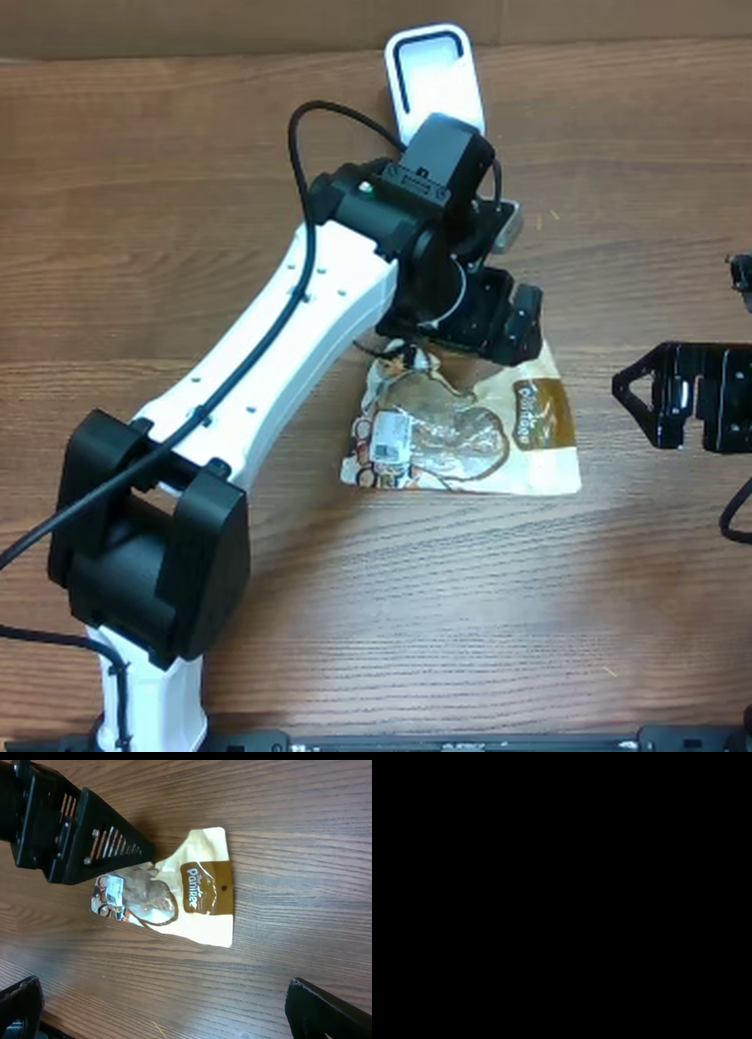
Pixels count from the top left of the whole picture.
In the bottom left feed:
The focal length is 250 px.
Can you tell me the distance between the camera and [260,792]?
334mm

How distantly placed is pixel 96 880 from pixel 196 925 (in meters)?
0.175

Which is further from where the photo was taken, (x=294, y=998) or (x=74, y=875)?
(x=74, y=875)

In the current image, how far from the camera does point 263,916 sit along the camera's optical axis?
325 mm

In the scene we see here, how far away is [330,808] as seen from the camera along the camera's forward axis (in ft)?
0.999

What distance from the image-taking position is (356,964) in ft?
0.944

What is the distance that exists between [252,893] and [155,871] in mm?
138

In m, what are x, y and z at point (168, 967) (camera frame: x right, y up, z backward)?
(-0.027, -0.101, -0.369)

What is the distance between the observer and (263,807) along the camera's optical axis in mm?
332

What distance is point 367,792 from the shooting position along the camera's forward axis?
29.3 cm

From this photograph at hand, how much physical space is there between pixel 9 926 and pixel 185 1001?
1.380 ft

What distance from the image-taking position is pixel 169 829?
1.245 feet

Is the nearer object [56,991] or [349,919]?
[349,919]

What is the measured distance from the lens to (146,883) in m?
0.362

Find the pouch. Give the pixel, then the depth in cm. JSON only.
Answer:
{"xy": [188, 892], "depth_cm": 33.1}

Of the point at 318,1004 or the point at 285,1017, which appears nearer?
the point at 318,1004

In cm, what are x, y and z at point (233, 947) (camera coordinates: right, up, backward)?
(6.1, -6.2, -33.6)

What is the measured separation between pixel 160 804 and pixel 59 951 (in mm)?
322
